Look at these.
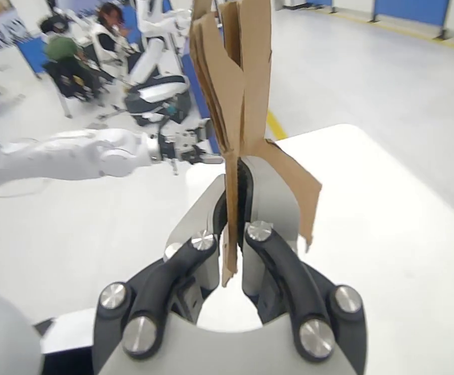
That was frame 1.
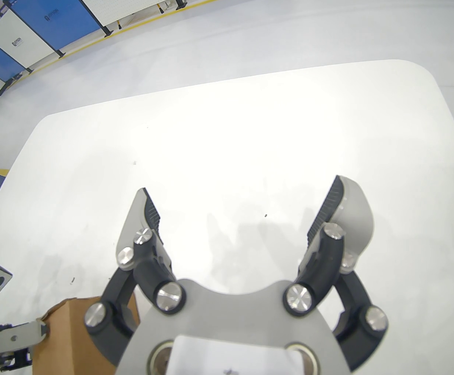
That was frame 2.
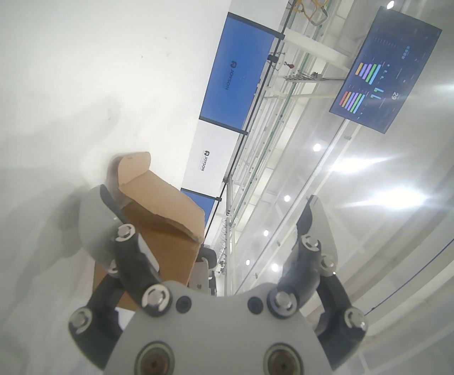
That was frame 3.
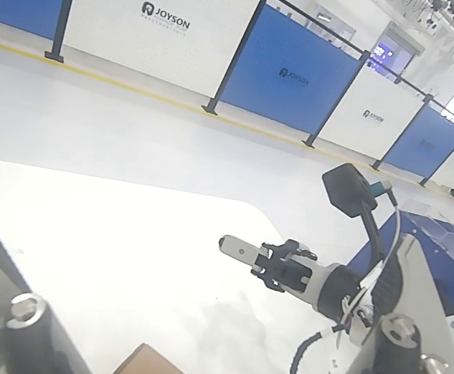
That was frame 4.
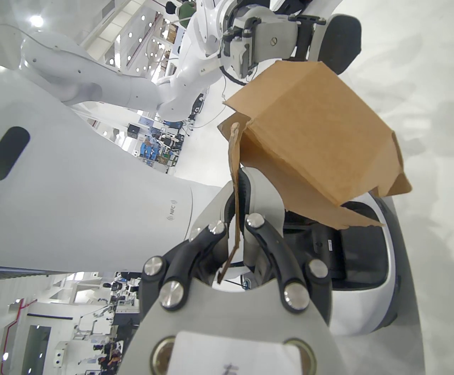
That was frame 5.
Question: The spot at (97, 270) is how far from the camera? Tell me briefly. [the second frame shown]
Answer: Roughly 0.26 m from the viewpoint.

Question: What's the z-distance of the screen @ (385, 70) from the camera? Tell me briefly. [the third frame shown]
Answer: About 2.41 m from the camera.

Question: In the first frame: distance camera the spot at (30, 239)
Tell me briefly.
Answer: Looks like 1.77 m.

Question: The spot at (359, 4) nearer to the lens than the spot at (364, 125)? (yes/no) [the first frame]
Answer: No

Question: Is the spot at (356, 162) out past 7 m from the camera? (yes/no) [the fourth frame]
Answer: No

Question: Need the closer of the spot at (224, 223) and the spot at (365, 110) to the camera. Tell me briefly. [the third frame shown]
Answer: That would be the spot at (365, 110).

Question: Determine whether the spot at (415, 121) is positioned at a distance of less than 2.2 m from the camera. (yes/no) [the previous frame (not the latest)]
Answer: No

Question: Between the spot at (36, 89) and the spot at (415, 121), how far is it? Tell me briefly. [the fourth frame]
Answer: 4.48 m or so.

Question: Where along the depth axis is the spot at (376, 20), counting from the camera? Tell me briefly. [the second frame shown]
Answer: 1.14 m.

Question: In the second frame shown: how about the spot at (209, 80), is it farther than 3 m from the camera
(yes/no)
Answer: No

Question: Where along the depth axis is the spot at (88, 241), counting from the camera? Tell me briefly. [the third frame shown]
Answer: The spot at (88, 241) sits about 0.08 m away.

